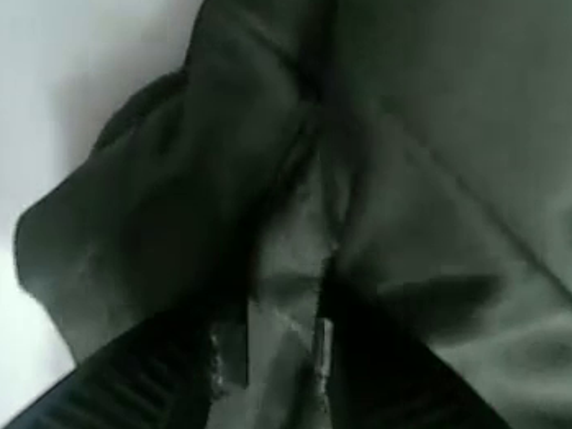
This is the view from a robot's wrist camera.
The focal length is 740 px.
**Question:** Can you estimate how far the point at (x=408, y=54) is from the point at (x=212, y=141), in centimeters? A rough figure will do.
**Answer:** approximately 3 cm

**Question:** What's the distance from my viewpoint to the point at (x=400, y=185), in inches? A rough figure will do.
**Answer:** approximately 5 in

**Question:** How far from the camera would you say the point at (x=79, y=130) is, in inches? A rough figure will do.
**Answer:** approximately 5 in

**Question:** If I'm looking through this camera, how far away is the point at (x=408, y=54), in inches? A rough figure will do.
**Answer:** approximately 4 in

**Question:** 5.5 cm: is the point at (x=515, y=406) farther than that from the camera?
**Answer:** yes

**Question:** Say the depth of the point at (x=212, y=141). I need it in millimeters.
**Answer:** approximately 114 mm

